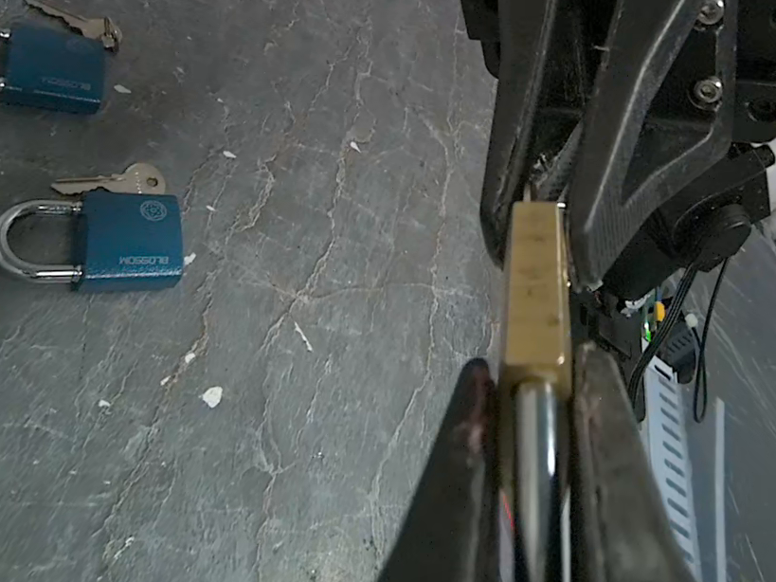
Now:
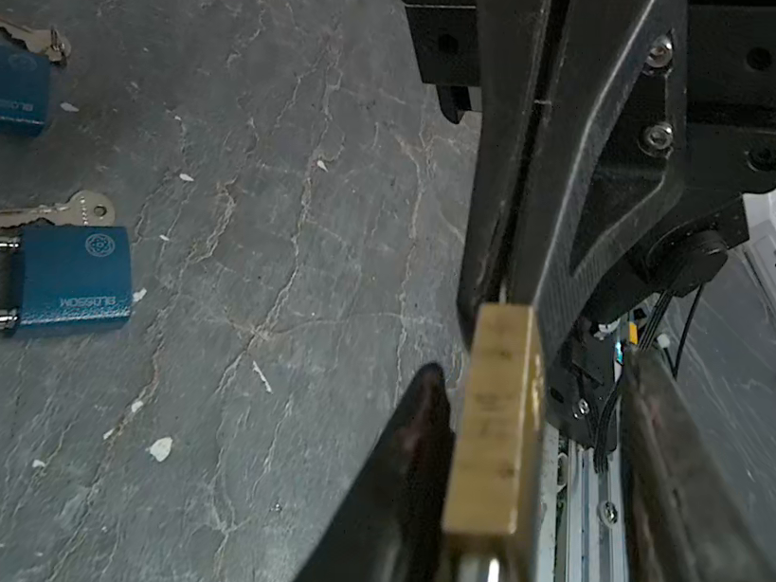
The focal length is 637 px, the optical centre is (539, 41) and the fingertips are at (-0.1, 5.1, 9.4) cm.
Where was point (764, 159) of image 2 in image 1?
[764, 110]
